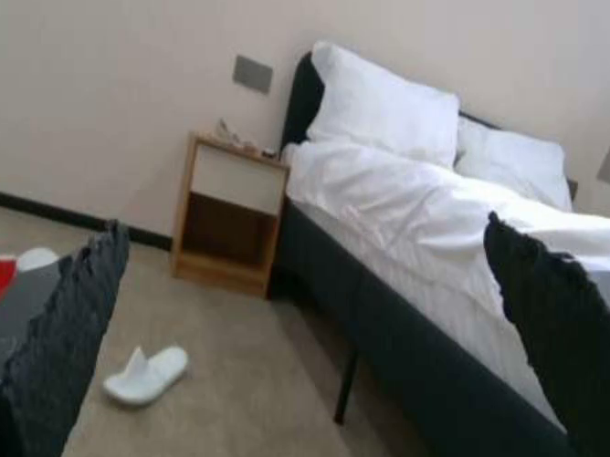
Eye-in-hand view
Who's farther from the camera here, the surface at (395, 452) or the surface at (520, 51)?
The surface at (520, 51) is further.
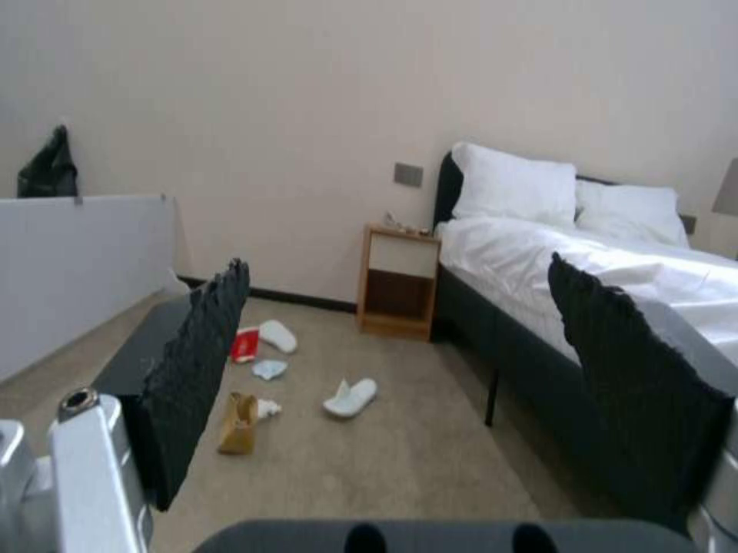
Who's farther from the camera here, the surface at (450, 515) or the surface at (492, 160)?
The surface at (492, 160) is further.
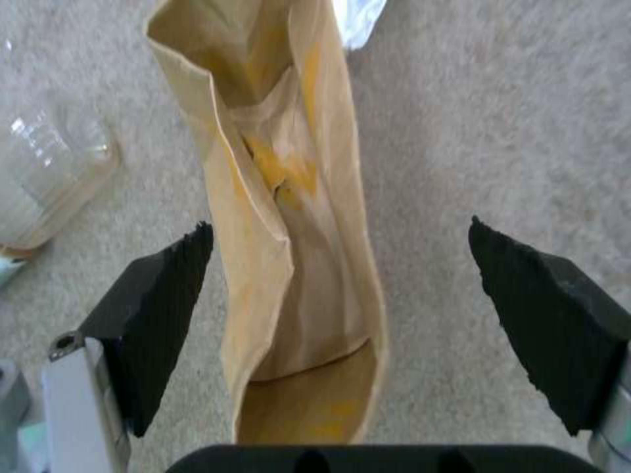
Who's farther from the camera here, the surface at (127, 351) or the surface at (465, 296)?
The surface at (465, 296) is further.
